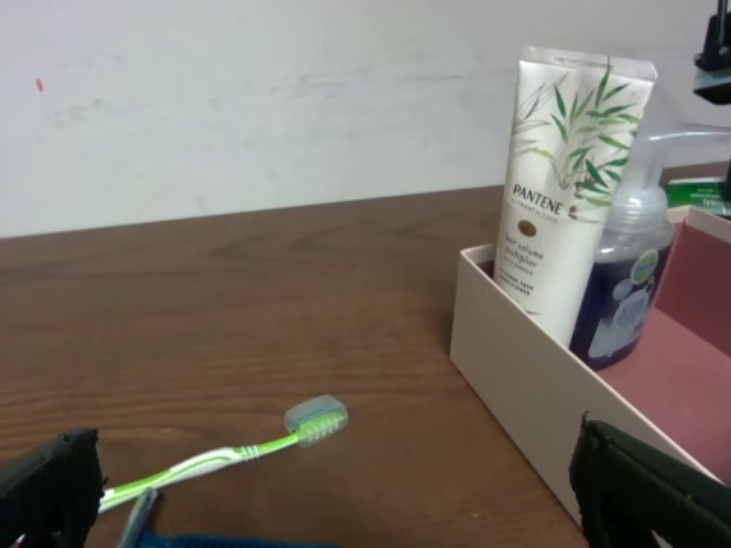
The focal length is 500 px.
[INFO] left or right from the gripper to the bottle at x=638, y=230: right
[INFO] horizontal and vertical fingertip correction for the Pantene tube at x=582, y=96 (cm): right by 12.7 and up by 4.5
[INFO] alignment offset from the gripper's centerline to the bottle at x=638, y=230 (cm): right by 19.0 and down by 3.5
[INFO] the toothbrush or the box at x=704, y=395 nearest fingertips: toothbrush
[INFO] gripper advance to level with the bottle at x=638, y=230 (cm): 21.0
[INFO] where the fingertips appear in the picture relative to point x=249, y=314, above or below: below
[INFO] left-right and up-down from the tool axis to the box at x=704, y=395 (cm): right by 25.1 and down by 14.3
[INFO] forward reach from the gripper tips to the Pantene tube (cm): 18.7
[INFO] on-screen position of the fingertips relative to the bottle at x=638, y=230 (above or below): below
